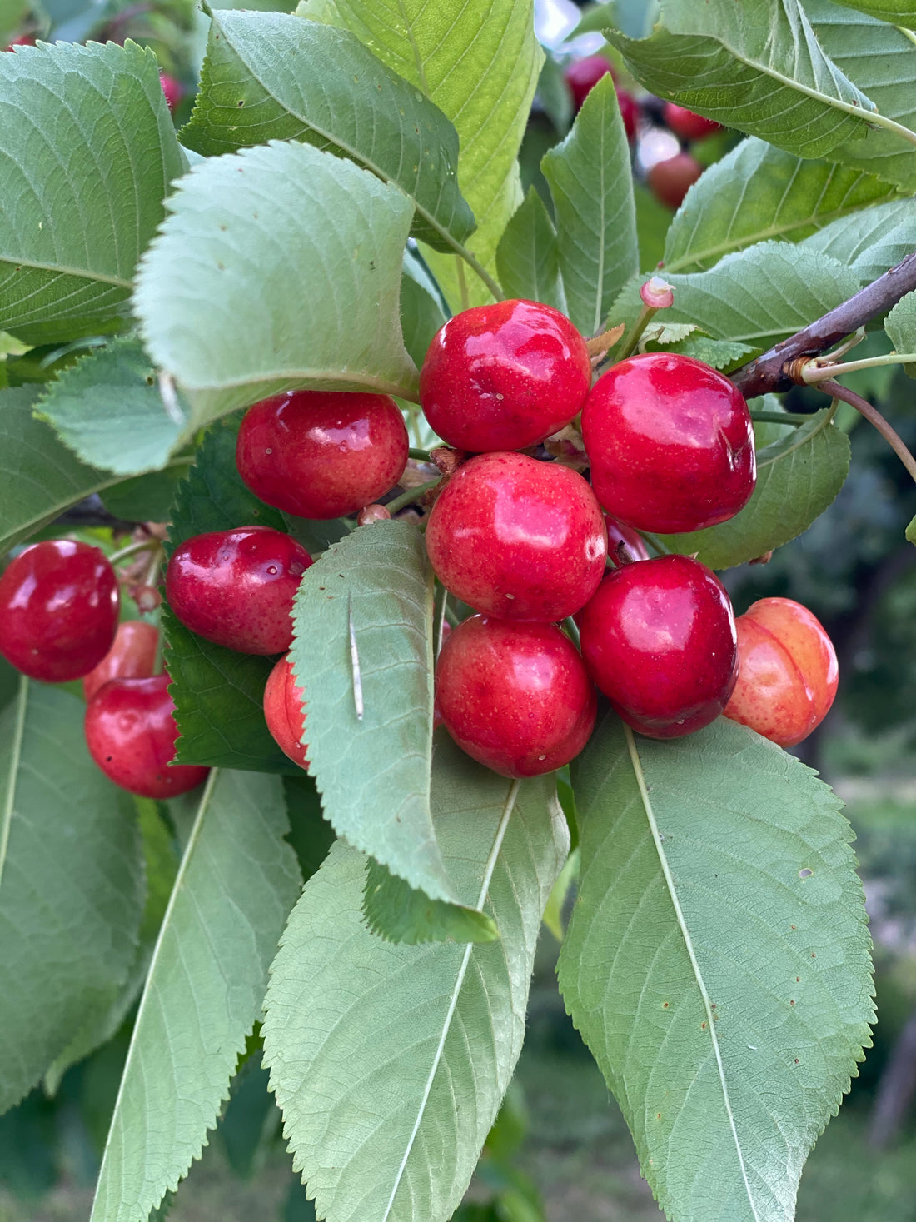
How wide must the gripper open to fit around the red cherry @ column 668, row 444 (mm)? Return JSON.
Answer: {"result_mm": 23}
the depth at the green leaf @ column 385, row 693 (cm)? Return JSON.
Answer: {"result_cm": 19.3}
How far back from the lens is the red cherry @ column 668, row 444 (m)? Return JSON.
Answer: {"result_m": 0.200}
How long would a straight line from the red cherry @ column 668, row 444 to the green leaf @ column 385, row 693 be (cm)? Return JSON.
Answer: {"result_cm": 4.9}
